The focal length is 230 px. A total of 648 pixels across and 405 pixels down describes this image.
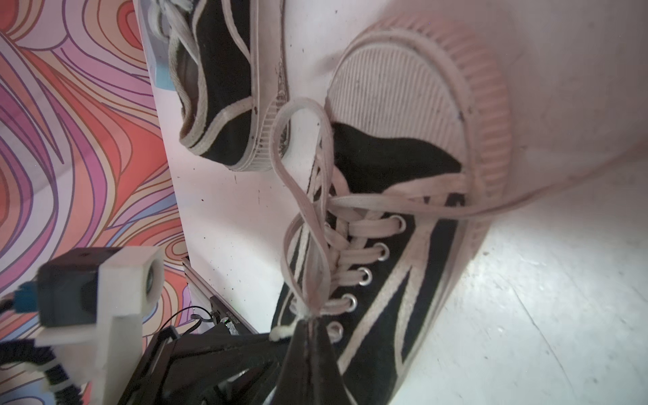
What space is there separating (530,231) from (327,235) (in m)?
0.096

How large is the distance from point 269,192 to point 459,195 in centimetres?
19.9

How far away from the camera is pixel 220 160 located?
19.5 cm

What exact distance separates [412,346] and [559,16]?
0.142 meters

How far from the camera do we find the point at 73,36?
44.9 centimetres

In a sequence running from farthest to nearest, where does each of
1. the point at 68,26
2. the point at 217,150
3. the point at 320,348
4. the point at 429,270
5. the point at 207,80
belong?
1. the point at 68,26
2. the point at 217,150
3. the point at 207,80
4. the point at 429,270
5. the point at 320,348

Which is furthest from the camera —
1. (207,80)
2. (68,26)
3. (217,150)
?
(68,26)

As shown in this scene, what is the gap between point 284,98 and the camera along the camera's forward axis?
7.64 inches

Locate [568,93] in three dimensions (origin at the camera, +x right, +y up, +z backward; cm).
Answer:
(9.9, 3.9, -8.8)

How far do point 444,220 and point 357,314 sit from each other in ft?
0.206

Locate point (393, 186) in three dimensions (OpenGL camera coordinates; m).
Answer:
(0.038, 0.007, -0.109)

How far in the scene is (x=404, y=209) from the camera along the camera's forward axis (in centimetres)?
10.2

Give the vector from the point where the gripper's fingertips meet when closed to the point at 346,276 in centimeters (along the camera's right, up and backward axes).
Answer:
(1.7, 1.4, -2.4)

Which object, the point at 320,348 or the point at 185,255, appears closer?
the point at 320,348

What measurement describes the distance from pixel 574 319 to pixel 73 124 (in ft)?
2.412

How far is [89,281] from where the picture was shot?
11.6 cm

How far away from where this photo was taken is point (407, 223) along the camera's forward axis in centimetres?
10.4

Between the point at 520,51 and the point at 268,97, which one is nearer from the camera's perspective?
the point at 520,51

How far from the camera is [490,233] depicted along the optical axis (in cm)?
11.8

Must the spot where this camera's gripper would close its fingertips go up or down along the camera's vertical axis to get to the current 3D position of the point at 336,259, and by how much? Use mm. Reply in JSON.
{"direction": "up", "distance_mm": 22}

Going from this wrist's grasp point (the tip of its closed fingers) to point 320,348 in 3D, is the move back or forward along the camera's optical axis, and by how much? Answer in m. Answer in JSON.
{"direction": "back", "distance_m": 0.020}

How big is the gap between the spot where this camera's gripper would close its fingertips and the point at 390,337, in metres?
0.045

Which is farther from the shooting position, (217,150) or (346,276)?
(217,150)

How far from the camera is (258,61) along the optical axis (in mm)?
170

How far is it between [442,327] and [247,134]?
0.629 ft

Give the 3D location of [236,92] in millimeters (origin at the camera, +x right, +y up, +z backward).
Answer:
(-56, 75, -167)

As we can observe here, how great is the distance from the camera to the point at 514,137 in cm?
10.2
